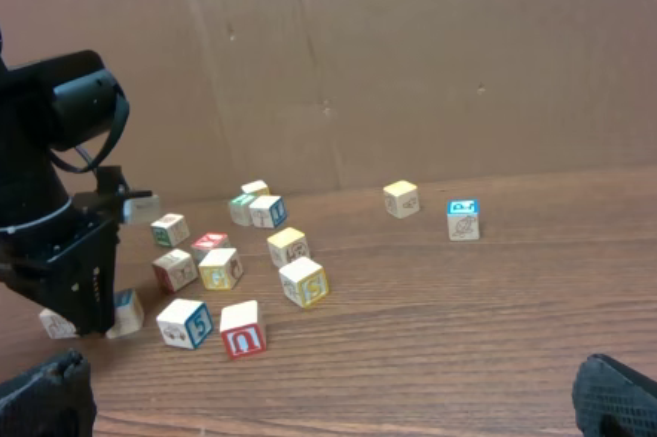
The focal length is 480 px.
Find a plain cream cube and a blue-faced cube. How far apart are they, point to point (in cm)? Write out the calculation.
Plain cream cube: at (400, 193), depth ≈ 54.2 cm
Blue-faced cube: at (463, 208), depth ≈ 48.0 cm
Offset across the image ≈ 5.7 cm
Depth offset = 54.2 − 48.0 = 6.2 cm
Distance = √(offset across the image² + depth offset²) = √(5.7² + 6.2²) = 8.4 cm
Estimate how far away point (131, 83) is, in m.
0.659
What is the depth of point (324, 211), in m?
0.606
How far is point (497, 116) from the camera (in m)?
0.578
